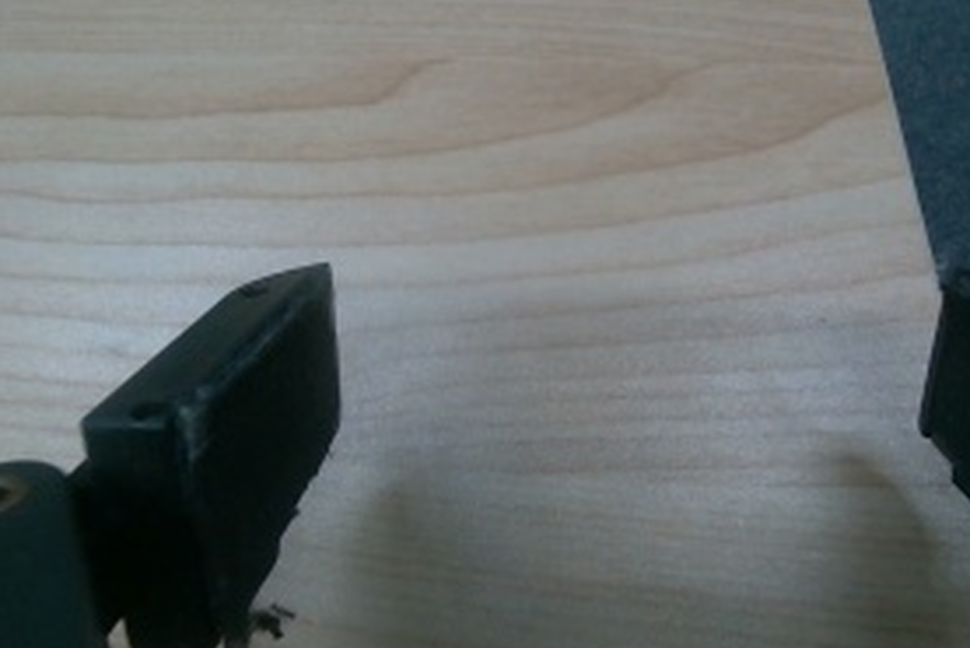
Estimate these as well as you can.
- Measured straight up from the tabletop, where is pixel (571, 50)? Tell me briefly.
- Its height is 0.0 inches.
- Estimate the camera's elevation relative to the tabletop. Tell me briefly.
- The camera is at 4.3 inches.
